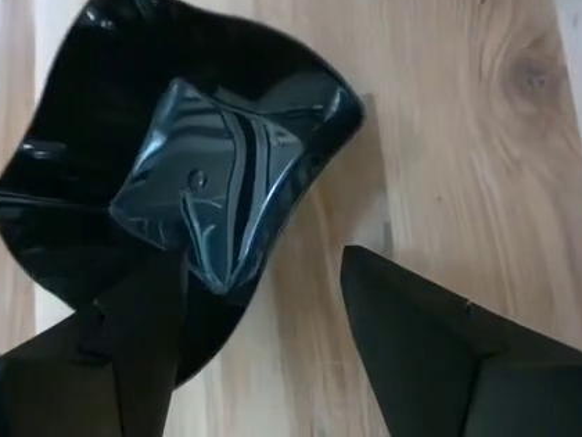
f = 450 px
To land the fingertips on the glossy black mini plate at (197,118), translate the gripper 1.8cm left, 3.3cm up and 2.2cm forward.
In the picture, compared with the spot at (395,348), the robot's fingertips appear higher.
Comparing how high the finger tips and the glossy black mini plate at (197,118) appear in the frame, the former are lower.
